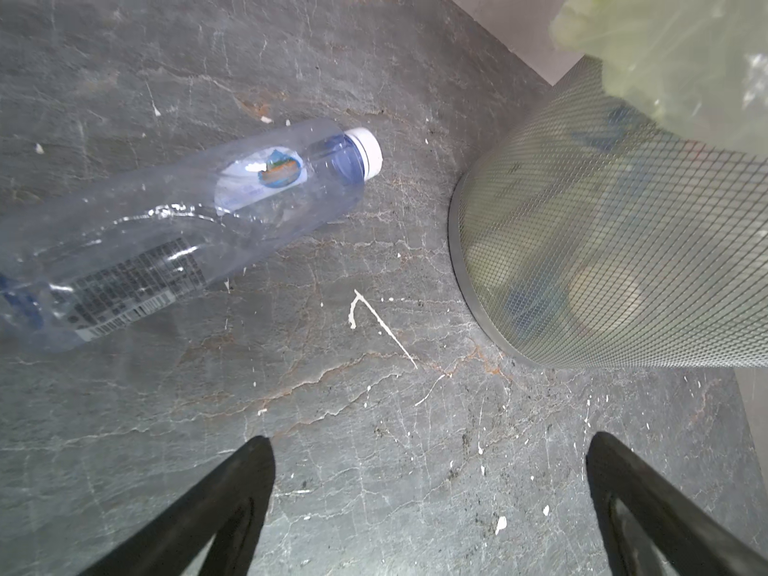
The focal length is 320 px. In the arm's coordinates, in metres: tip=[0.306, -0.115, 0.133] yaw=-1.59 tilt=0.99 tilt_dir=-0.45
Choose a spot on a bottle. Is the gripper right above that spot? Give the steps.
Bottle: pixel (85, 262)
Spot straight below the gripper: (315, 440)
Offset right in the picture ≈ -0.104 m
Offset up in the picture ≈ 0.060 m
Picture right, in the arm's axes = (cos(yaw), sin(yaw)) = (cos(-1.59), sin(-1.59)) = (-0.019, -1.000)
Picture up, in the arm's axes = (-sin(yaw), cos(yaw)) = (1.000, -0.019)
Move = offset right × picture right + offset up × picture up = -0.104 × (-0.019, -1.000) + 0.060 × (1.000, -0.019) = (0.062, 0.103) m
New position = tip + move = (0.306, -0.115) + (0.062, 0.103) = (0.368, -0.012) m
Length of the move = √(0.062² + 0.103²) = 0.120 m
Lined up (within 0.02 m)? 0.120 ≥ 0.02, so no
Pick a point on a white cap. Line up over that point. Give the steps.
White cap: pixel (363, 138)
Spot straight below the gripper: (315, 440)
Offset right in the picture ≈ -0.004 m
Offset up in the picture ≈ 0.169 m
Picture right, in the arm's axes = (cos(yaw), sin(yaw)) = (cos(-1.59), sin(-1.59)) = (-0.019, -1.000)
Picture up, in the arm's axes = (-sin(yaw), cos(yaw)) = (1.000, -0.019)
Move = offset right × picture right + offset up × picture up = -0.004 × (-0.019, -1.000) + 0.169 × (1.000, -0.019) = (0.169, 0.001) m
New position = tip + move = (0.306, -0.115) + (0.169, 0.001) = (0.475, -0.114) m
Length of the move = √(0.169² + 0.001²) = 0.169 m
Lined up before moving (within 0.02 m)? 0.169 ≥ 0.02, so no
